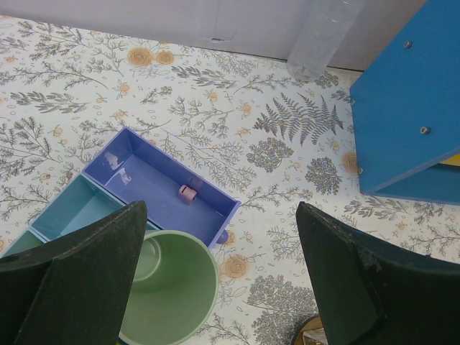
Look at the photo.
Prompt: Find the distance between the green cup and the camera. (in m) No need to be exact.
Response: 0.28 metres.

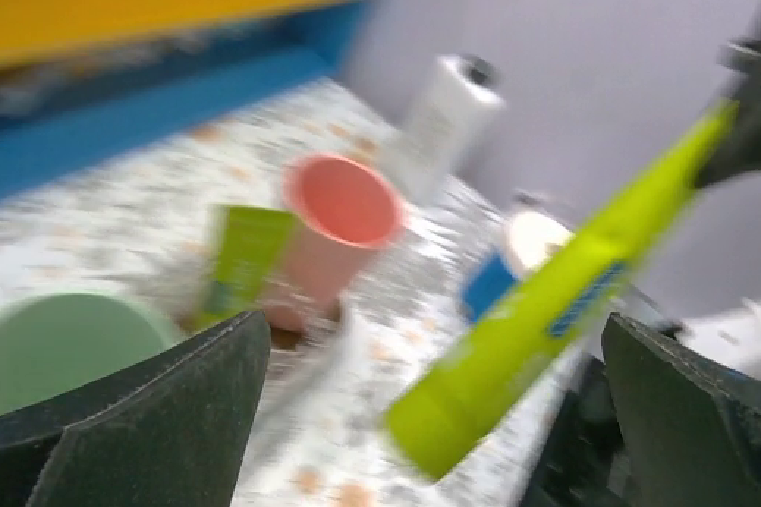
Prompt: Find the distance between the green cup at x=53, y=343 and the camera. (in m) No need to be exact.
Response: 0.28 metres.

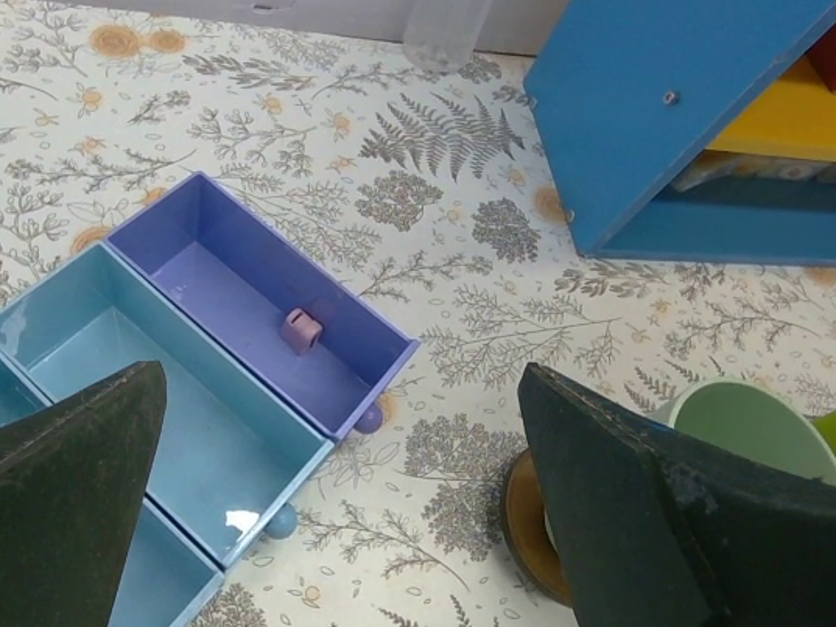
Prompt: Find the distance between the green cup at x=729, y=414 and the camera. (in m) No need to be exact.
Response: 0.29 metres.

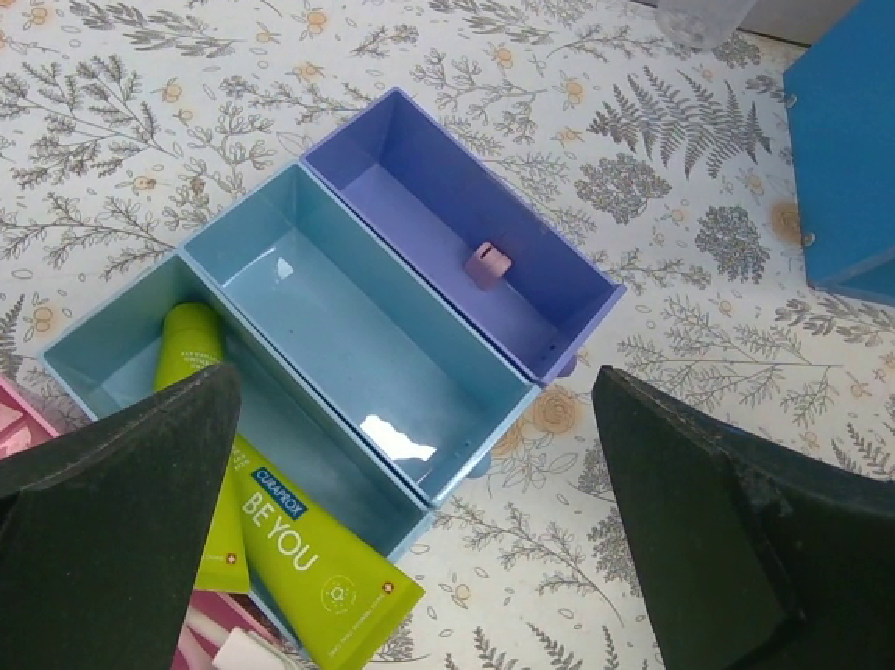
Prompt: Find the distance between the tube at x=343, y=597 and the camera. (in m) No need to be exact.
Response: 0.23 metres.

